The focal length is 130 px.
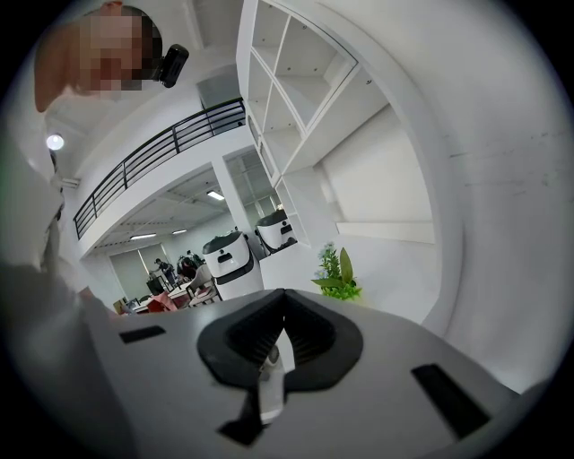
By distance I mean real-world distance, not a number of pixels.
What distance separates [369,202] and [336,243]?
0.979 ft

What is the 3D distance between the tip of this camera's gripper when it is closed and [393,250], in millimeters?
544

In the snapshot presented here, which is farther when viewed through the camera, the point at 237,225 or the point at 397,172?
the point at 237,225

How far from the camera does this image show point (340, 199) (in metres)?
0.87

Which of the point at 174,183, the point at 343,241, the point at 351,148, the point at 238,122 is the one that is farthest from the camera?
the point at 238,122

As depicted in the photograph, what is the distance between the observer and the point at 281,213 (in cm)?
159.1

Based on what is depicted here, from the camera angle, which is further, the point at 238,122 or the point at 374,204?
the point at 238,122

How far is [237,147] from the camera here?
205.5 cm

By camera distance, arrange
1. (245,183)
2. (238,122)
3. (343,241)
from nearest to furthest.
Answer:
(343,241) → (238,122) → (245,183)

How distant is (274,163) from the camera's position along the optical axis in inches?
31.66

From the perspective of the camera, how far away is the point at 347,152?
2.039ft

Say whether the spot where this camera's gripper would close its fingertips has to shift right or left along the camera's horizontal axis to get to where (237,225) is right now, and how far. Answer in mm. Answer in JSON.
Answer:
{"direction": "left", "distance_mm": 793}

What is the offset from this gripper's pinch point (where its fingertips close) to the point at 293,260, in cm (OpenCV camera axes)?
(5.5, 16.3, 70.2)

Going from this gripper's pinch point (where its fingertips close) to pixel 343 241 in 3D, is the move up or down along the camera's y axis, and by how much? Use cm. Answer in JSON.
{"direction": "down", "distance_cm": 4.4}

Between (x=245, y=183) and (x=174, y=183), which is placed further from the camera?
(x=245, y=183)

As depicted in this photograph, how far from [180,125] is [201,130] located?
21.20 inches

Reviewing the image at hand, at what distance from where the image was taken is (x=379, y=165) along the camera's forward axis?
1.572ft

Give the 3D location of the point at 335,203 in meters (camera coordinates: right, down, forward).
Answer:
(0.363, -0.154, 0.942)

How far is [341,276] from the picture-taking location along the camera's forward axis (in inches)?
11.99

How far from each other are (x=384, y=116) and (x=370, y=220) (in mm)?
507

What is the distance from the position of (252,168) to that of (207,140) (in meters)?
1.48

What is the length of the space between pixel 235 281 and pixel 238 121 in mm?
2850

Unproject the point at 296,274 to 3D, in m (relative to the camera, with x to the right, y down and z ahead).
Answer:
(0.050, 0.236, 0.618)

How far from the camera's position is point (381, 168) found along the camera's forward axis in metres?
0.48

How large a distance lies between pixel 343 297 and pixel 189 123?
3.54m

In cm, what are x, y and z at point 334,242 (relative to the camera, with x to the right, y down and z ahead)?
(30.1, 10.7, 79.9)

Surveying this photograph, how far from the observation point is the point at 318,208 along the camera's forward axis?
86.4cm
